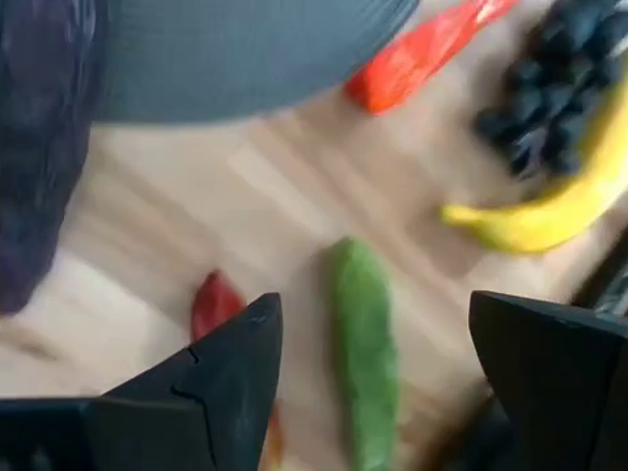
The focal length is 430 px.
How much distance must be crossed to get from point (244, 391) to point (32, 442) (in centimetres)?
4.1

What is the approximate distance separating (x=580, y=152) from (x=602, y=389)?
248mm

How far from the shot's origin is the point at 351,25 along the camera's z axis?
0.781 feet

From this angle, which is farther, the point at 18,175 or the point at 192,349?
the point at 18,175

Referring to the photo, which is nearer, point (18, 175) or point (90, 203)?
point (18, 175)

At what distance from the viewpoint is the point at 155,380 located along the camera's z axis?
6.4 cm

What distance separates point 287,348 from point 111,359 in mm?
98

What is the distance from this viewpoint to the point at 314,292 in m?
0.26

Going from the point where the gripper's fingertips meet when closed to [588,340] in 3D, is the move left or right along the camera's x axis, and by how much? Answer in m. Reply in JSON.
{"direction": "right", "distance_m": 0.026}

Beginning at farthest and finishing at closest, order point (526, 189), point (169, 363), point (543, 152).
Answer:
point (526, 189) → point (543, 152) → point (169, 363)

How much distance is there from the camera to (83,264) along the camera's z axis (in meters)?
0.23

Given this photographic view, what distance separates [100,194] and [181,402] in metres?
0.20

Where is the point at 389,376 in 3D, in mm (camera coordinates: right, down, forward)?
(44, 82, 245)

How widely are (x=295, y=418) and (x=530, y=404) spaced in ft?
0.73

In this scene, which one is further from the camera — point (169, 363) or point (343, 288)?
point (343, 288)

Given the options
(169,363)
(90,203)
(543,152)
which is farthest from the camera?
(543,152)

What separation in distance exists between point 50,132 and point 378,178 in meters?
0.17

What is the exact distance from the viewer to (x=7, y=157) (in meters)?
0.18

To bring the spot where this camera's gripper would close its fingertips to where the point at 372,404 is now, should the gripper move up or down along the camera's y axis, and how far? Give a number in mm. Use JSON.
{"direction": "down", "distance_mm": 81}

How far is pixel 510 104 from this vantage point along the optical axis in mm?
232

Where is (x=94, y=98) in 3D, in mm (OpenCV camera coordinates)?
(-100, -62, 199)

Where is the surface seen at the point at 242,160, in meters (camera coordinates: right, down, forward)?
(-0.039, -0.042, 0.239)

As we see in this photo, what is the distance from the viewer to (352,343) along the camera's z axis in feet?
0.79

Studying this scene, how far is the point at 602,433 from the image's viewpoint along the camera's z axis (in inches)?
2.30

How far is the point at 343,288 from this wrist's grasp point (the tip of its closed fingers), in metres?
0.13

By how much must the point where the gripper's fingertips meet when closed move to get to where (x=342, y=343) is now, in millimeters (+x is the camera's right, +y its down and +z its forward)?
(-1, 44, 136)

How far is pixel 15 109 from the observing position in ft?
0.58
